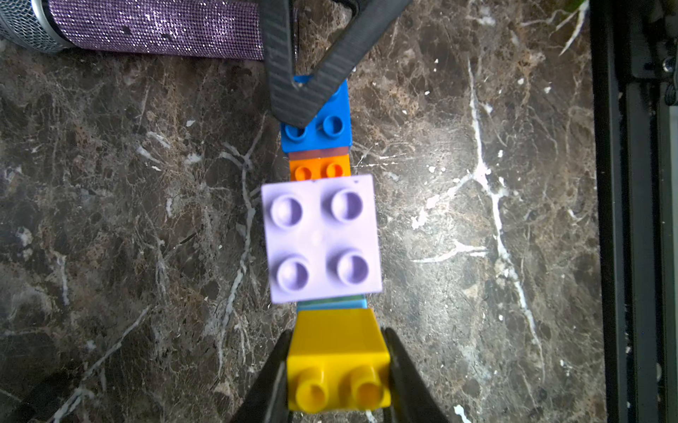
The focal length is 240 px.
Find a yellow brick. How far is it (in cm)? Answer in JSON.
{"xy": [337, 357], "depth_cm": 7.1}
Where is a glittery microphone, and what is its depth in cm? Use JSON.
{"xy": [208, 28], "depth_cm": 18.5}
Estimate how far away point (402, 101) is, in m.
0.224
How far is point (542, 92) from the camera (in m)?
0.226
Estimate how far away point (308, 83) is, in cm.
9.0
